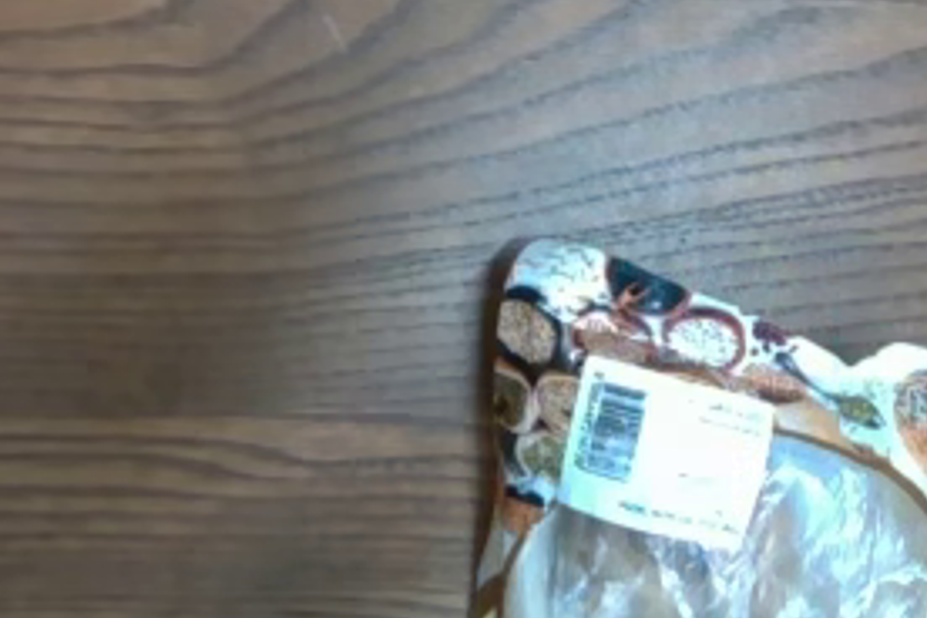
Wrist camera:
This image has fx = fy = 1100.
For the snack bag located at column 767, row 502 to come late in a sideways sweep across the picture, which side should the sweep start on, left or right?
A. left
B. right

A.

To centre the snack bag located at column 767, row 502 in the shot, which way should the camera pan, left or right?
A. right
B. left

A.

